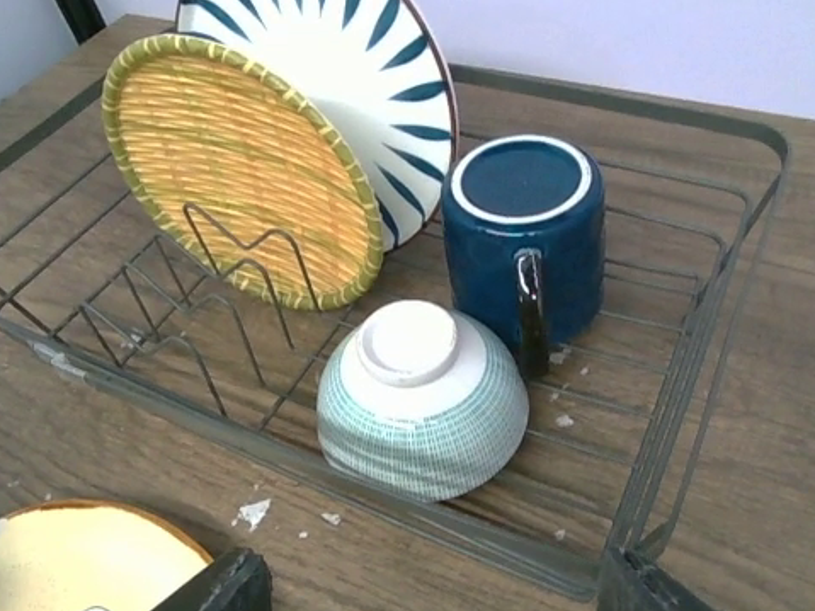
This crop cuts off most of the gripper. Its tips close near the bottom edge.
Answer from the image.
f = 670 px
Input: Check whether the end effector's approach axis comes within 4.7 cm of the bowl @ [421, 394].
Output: no
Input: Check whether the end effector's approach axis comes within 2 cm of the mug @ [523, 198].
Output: no
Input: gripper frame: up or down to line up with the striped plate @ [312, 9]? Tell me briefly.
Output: The gripper should go up.
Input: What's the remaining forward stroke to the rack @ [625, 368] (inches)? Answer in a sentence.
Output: Looking down the gripper's axis, the fingertips are behind the rack @ [625, 368] by 10.8 in.
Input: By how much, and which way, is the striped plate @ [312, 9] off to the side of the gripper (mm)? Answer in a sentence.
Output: The lateral shift required before the jaws line up with the striped plate @ [312, 9] is 69 mm left.
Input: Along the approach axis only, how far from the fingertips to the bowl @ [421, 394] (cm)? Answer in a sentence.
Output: Along the tool axis, the bowl @ [421, 394] sits beyond the tool tip by 19.5 cm.
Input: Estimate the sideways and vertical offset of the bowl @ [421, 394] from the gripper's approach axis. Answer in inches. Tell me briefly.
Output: You'd move 0.2 in left and 3.0 in down.
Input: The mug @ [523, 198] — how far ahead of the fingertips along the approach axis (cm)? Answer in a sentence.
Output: The forward distance from the fingertips along the gripper's pointing direction to the mug @ [523, 198] is 25.6 cm.
